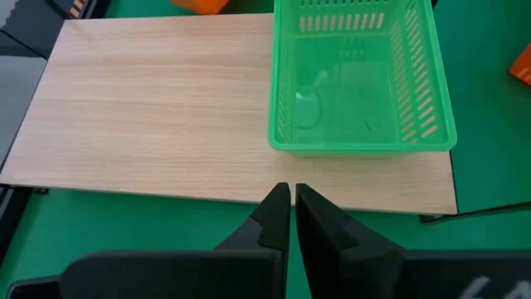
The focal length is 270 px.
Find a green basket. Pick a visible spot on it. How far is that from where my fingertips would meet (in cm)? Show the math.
Where the fingertips would meet: pixel (292, 199), depth ≈ 11.0 cm
Green basket: pixel (360, 99), depth ≈ 23.7 cm
Ahead = object depth - fingertip depth = 23.7 - 11.0 = 12.7 cm
Right of the fingertips ≈ 7.2 cm
Down from the fingertips ≈ -6.6 cm
Distance = √(ahead² + right² + down²) = √(12.7² + 7.2² + (-6.6)²) = 16.0 cm
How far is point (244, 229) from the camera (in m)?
0.07
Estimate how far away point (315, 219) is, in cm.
7.5
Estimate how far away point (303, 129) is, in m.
0.23
